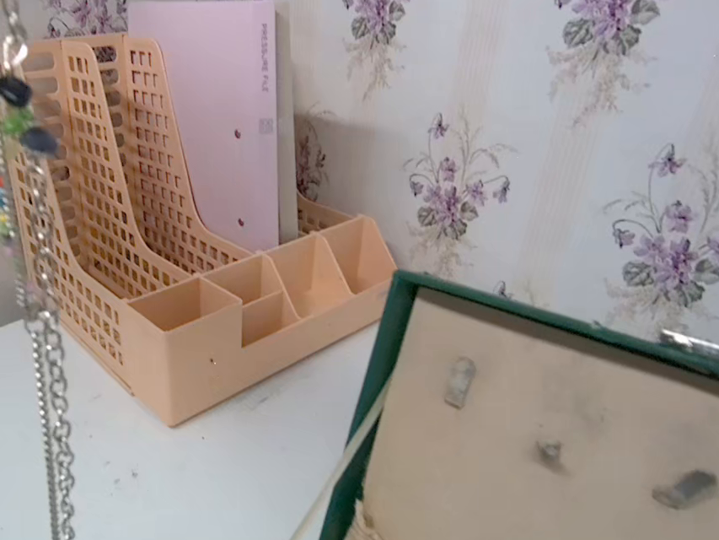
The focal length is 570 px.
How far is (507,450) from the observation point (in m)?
0.266

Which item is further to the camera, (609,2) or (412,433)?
(609,2)

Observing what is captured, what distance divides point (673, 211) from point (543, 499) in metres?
0.400

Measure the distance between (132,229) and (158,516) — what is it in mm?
301

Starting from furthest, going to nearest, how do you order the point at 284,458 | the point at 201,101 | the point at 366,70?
1. the point at 366,70
2. the point at 201,101
3. the point at 284,458

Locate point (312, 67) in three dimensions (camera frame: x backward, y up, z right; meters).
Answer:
(-0.763, 0.242, -0.067)

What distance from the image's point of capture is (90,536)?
0.350m

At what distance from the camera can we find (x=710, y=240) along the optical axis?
1.910ft

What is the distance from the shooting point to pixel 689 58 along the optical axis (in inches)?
22.24

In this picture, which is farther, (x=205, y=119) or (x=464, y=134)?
(x=464, y=134)

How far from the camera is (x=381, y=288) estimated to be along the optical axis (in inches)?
25.40

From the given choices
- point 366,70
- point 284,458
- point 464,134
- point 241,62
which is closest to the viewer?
point 284,458

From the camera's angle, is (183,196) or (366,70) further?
(366,70)

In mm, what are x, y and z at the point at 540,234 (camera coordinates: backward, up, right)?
(-652, 31, 167)

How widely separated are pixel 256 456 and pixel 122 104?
1.445 feet

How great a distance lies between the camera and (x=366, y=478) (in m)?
0.288

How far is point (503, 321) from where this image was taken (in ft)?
0.889

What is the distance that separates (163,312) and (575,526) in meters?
0.347

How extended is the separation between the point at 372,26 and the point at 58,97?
14.49 inches

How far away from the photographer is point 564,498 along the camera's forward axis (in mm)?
256

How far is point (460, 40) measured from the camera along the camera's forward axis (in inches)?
25.85

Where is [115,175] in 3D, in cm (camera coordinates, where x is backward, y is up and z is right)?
(-56.4, 9.6, -25.5)

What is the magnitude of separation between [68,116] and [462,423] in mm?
540
